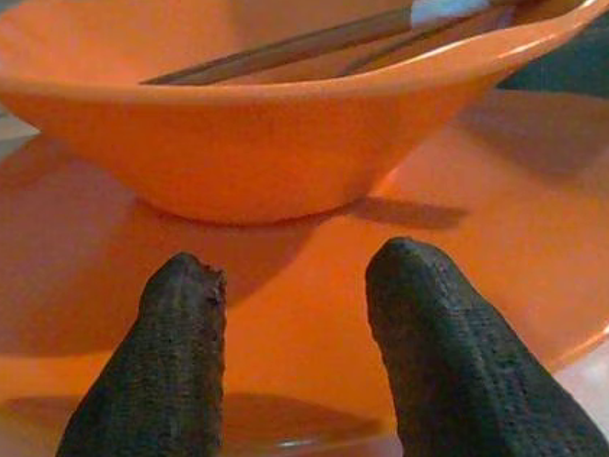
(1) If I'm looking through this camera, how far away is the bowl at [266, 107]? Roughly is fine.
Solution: 4 inches
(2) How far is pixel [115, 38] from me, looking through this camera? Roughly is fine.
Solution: 9 inches
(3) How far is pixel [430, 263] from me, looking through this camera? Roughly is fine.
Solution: 4 inches
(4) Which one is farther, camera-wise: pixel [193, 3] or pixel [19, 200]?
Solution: pixel [193, 3]
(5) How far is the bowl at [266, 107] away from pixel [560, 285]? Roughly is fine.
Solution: 3 inches
